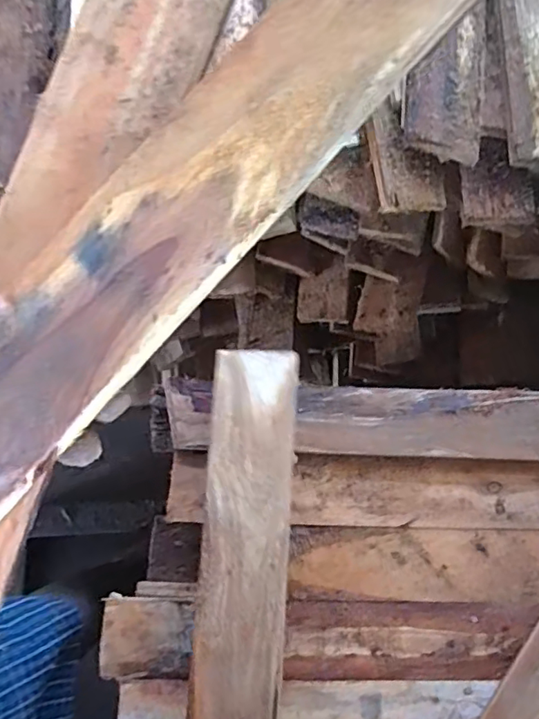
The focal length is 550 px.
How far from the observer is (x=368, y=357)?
0.789 metres

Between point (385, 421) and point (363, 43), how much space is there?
0.332 meters

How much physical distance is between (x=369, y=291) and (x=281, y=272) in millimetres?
124

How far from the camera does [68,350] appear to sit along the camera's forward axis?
0.295 meters

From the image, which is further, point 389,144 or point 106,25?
point 389,144

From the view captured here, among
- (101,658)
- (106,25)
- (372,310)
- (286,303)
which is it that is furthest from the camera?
(286,303)

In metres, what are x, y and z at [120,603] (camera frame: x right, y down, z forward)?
(-0.133, 0.237, 0.531)

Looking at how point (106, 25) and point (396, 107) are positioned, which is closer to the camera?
point (106, 25)

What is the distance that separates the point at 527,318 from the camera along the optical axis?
72.5 centimetres

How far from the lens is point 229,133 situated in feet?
0.979

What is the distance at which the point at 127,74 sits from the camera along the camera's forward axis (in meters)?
0.333

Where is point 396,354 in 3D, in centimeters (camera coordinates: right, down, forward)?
(18.8, 0.0, 76.3)

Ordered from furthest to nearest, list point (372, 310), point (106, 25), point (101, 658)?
1. point (372, 310)
2. point (101, 658)
3. point (106, 25)

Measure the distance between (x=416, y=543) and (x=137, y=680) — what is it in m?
0.288

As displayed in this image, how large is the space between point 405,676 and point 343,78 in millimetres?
477

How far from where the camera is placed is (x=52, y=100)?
0.337 metres

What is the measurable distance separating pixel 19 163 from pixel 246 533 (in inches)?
11.84

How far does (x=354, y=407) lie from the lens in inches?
21.43

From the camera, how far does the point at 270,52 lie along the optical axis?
0.986 feet

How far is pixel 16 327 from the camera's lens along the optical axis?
299 millimetres

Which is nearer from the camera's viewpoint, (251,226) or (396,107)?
(251,226)

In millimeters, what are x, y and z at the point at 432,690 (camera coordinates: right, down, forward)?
(155, 311, 461)

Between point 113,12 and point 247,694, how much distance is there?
45.7 cm
